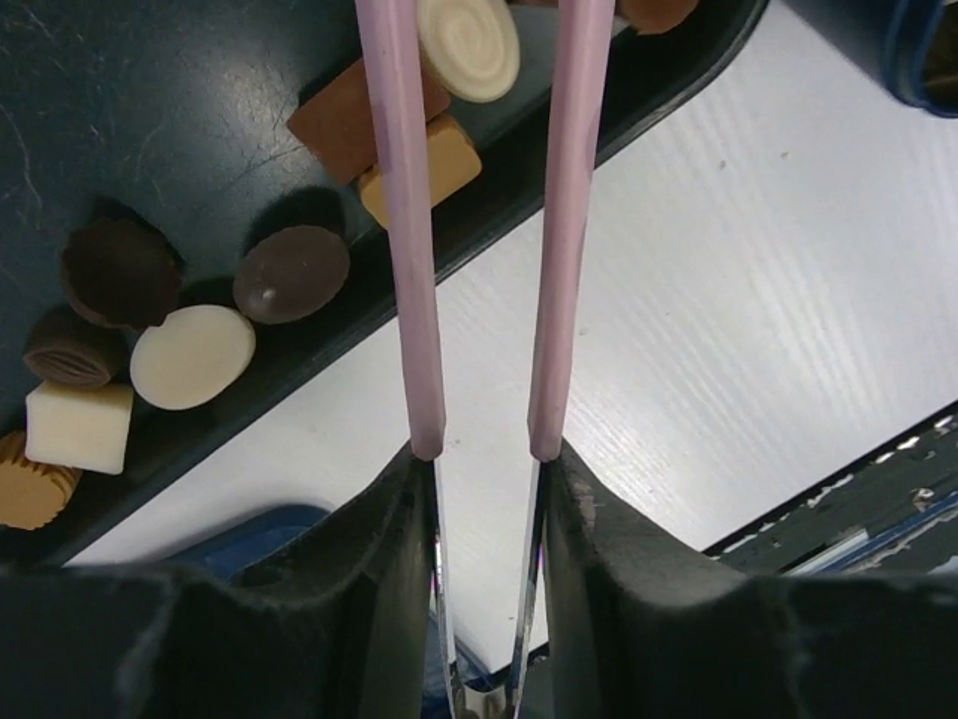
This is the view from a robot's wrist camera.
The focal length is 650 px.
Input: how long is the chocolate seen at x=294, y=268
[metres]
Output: 0.036 m
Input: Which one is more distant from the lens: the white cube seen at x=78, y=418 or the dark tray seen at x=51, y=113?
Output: the white cube
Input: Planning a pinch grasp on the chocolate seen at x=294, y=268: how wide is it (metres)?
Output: 0.024 m
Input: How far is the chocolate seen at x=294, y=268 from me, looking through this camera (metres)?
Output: 0.176 m
